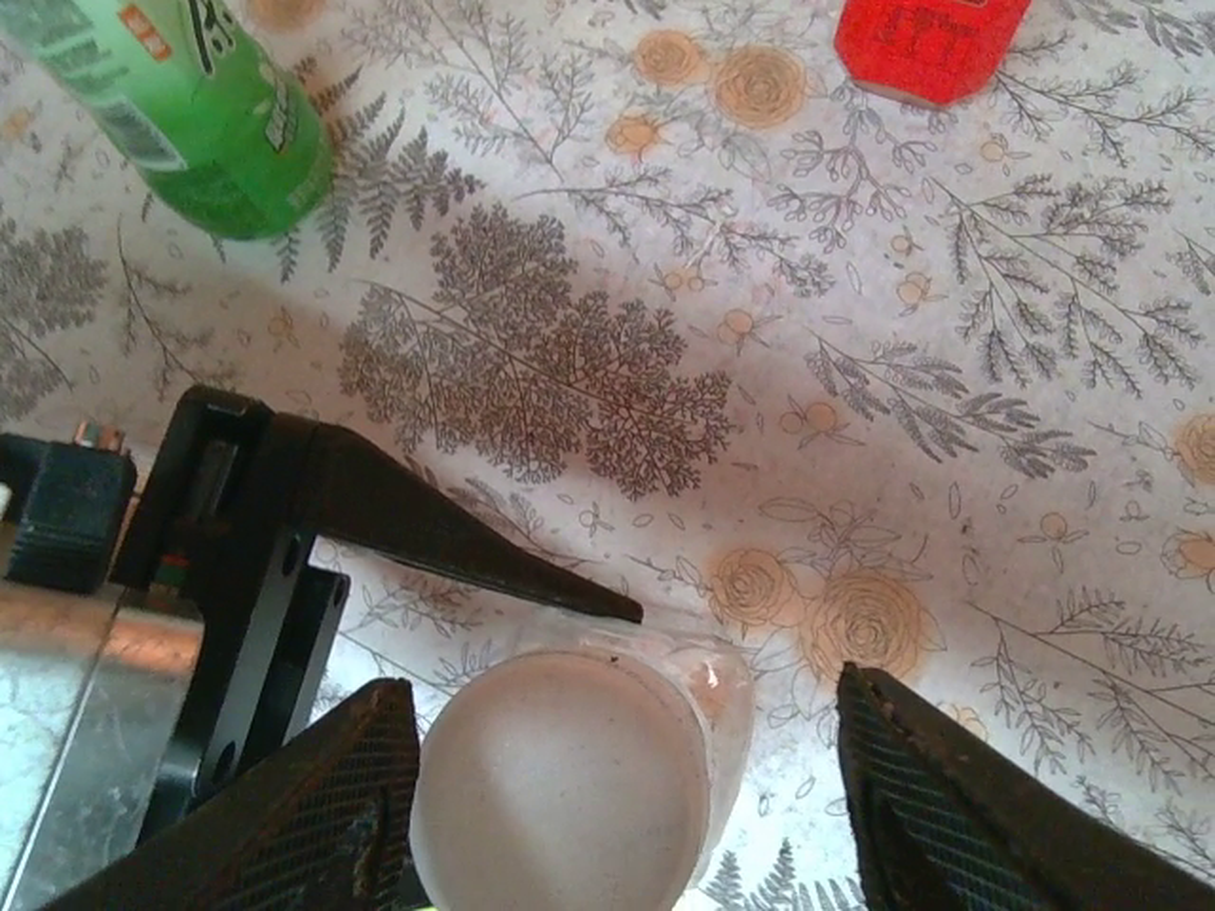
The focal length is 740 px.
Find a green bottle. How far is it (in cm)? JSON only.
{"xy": [221, 131], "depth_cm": 24.7}
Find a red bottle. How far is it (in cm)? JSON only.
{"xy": [934, 52], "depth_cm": 26.6}
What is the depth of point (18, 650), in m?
0.073
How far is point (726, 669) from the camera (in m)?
0.253
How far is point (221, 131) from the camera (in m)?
0.247
